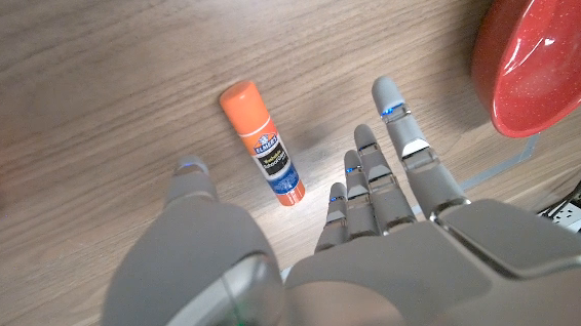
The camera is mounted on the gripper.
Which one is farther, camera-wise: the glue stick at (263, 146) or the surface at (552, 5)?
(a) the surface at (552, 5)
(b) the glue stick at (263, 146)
a
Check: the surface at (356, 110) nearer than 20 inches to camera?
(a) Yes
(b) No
a
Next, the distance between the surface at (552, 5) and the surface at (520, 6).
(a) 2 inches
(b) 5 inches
b
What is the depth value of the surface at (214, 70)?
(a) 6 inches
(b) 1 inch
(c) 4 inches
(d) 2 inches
a
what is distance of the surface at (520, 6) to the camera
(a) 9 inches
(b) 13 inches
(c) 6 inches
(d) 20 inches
c
